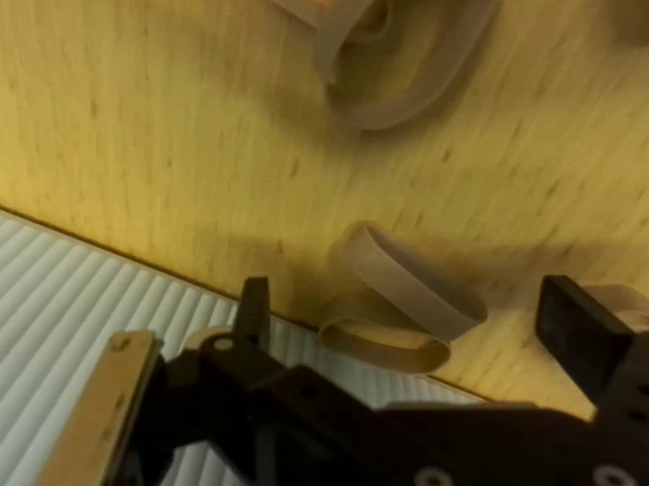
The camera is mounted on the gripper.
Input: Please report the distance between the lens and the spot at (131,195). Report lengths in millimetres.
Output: 172 millimetres
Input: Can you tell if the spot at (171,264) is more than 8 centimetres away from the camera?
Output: yes
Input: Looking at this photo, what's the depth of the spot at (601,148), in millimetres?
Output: 141 millimetres
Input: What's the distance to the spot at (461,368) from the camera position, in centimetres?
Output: 20.6 centimetres
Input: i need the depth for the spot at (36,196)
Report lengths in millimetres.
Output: 179 millimetres
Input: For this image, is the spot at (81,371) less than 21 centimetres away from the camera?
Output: yes
